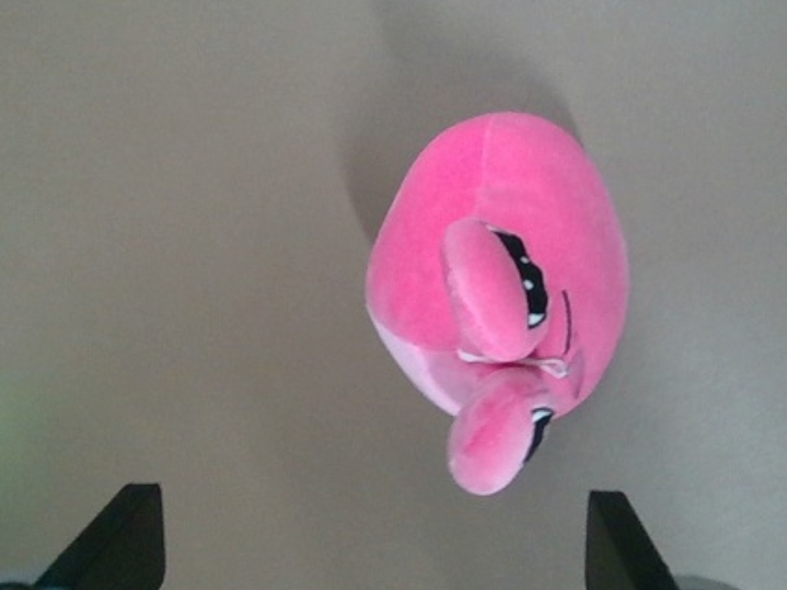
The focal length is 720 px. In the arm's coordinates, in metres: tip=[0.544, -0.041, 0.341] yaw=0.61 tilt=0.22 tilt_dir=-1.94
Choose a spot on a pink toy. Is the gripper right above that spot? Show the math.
Pink toy: at (496, 273)
Going straight down, the gripper lands at: (492, 257)
Error right in the image ≈ 0.018 m
Error up in the image ≈ 0.033 m (as if seen from straight overhead; perspective puts the point's pixel below the landing spot)
Image right, in the arm's axes = (cos(yaw), sin(yaw)) = (cos(0.61), sin(0.61)) = (0.820, 0.573)
Image up, in the arm's axes = (-sin(yaw), cos(yaw)) = (-0.573, 0.820)
Move = error right × image right + error up × image up = 0.018 × (0.820, 0.573) + 0.033 × (-0.573, 0.820) = (-0.004, 0.037) m
Target = tip + move = (0.544, -0.041) + (-0.004, 0.037) = (0.540, -0.004) m
Distance to move = √((-0.004)² + 0.037²) = 0.037 m
Lined up (within 0.02 m)? 0.037 ≥ 0.02, so no
